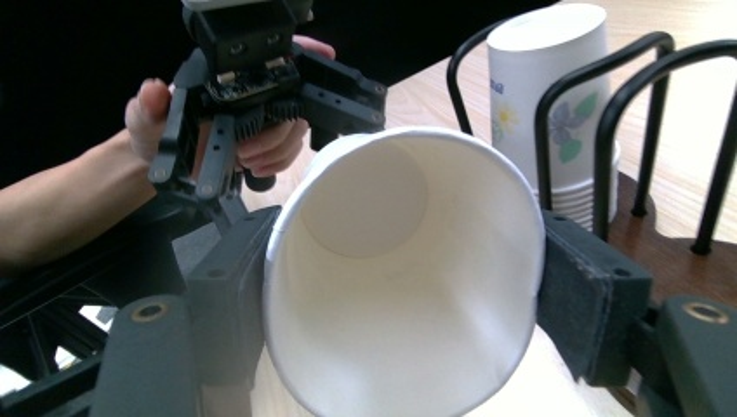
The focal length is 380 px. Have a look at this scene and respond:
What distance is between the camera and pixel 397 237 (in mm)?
148

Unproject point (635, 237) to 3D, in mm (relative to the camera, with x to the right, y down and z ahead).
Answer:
(157, 17, 220)

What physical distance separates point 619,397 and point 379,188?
15.1 cm

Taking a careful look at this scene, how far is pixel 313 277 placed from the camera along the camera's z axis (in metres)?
0.120

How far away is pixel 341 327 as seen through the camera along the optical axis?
103 mm

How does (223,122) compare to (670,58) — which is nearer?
(670,58)

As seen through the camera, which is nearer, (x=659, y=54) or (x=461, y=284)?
(x=461, y=284)

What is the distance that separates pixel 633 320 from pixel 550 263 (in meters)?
0.020

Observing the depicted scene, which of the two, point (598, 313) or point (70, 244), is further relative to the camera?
point (70, 244)

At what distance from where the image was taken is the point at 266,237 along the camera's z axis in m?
0.086

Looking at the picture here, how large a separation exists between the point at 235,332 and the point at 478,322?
0.202 feet

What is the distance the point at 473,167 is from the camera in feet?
0.296

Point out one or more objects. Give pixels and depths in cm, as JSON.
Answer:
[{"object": "cup", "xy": [400, 287], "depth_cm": 12.8}]

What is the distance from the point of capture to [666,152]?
0.274m

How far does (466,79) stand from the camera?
47.3cm

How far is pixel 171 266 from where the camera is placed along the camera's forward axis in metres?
0.425

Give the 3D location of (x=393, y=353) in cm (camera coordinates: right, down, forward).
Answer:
(0.7, 3.8, 9.8)

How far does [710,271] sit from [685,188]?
7.9 cm
